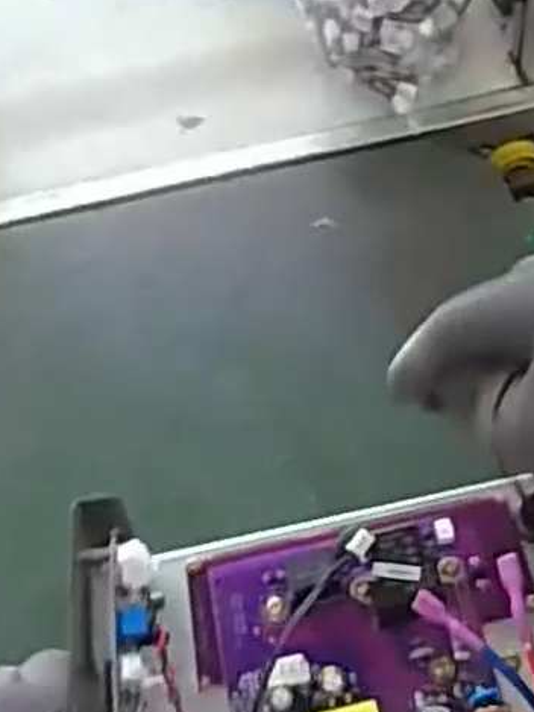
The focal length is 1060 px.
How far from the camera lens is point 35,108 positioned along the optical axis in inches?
33.03

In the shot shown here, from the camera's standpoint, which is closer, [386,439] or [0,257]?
[386,439]

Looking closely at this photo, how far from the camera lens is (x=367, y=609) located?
420mm

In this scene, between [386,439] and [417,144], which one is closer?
[386,439]

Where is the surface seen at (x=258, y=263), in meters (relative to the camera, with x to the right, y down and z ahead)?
(-0.005, -0.064, 0.725)

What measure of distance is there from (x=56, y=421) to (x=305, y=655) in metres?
0.304

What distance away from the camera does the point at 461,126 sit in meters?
0.780

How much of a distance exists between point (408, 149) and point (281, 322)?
17.5 centimetres

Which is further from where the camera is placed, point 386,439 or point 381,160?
point 381,160

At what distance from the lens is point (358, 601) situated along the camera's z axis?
42.3cm

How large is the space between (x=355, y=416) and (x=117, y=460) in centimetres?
14.3

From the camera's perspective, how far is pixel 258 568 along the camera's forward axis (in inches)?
17.26

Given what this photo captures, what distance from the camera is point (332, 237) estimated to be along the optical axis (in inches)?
28.60

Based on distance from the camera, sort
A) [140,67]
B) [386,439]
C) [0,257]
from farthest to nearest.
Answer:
[140,67] → [0,257] → [386,439]

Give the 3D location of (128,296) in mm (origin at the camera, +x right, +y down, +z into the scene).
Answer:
(-91, -40, 721)

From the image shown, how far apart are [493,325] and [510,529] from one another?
0.398 feet

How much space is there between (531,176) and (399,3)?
0.161 metres

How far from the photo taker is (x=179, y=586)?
1.480 ft

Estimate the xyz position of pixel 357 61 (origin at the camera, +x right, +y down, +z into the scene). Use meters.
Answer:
(0.068, -0.219, 0.775)

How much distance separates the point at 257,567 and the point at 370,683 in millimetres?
67

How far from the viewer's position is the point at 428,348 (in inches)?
15.44

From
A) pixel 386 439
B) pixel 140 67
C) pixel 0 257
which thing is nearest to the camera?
pixel 386 439

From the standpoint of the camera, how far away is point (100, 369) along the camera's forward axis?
69.0 centimetres
